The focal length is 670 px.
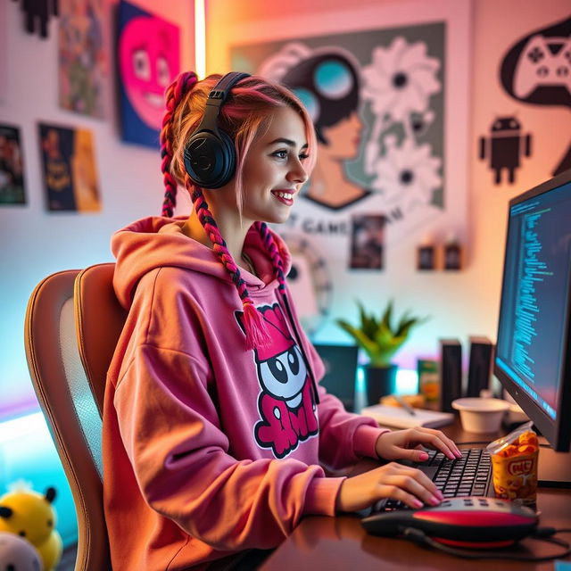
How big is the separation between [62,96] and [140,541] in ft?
5.19

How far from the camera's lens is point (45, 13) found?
2.06 metres

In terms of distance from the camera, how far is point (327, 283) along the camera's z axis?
9.20 ft

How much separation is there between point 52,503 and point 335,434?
117 cm

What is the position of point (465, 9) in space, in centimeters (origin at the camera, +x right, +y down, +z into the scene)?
(67, -103, 250)

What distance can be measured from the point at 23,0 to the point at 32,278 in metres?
0.83

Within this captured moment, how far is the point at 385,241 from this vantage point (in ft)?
8.90

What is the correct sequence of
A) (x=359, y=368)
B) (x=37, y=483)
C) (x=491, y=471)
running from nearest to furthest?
(x=491, y=471)
(x=37, y=483)
(x=359, y=368)

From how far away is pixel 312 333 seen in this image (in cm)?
285

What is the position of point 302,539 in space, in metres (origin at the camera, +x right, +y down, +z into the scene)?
(0.02, 0.30, 0.78)

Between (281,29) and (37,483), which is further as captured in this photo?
(281,29)

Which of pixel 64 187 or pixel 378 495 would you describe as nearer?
pixel 378 495

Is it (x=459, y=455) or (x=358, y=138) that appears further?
(x=358, y=138)

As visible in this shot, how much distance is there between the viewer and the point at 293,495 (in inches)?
33.4

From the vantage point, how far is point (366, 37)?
2.67 meters

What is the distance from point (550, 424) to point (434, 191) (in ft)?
6.21

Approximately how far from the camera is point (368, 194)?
2732 mm

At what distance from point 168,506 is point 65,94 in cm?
168

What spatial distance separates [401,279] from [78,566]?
1.90 metres

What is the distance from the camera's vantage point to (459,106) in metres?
2.55

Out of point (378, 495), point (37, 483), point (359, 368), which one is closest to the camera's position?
point (378, 495)

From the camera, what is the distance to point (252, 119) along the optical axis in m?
1.12

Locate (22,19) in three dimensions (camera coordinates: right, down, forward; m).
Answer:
(-0.79, -0.80, 2.00)
